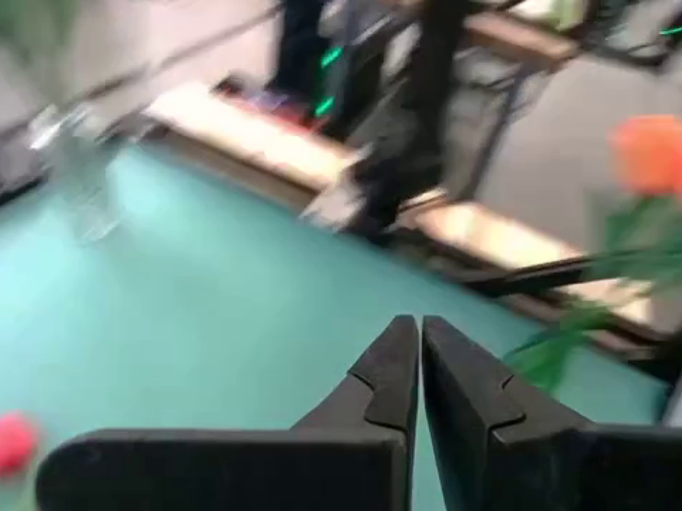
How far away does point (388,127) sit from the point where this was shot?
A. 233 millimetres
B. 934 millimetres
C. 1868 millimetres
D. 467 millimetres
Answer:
D.
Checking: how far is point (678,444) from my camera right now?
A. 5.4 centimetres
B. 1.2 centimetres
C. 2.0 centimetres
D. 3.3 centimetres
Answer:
D.
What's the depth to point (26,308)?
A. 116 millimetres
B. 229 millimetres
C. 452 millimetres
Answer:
C.
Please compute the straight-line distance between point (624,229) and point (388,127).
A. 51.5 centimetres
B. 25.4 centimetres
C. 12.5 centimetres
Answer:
B.
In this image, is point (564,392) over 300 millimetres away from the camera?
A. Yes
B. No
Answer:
A.
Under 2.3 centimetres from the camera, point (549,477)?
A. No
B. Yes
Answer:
A.
